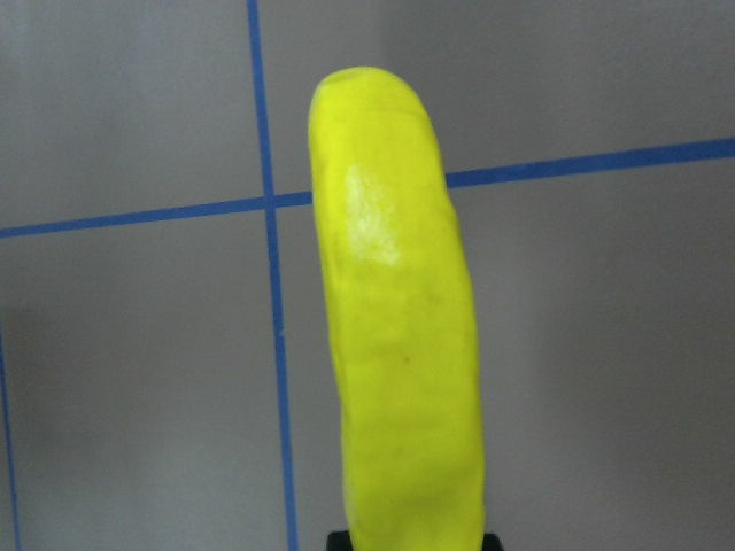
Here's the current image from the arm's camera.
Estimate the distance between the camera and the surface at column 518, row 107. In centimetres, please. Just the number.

32

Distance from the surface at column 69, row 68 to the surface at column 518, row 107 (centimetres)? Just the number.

44

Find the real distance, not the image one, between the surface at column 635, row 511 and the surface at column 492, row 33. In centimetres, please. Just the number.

30

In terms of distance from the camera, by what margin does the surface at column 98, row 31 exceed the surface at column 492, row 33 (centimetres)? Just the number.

17

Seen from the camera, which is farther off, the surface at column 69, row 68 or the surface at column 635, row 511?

surface at column 69, row 68

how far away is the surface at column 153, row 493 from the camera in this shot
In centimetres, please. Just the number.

50

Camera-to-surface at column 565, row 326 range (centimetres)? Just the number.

32

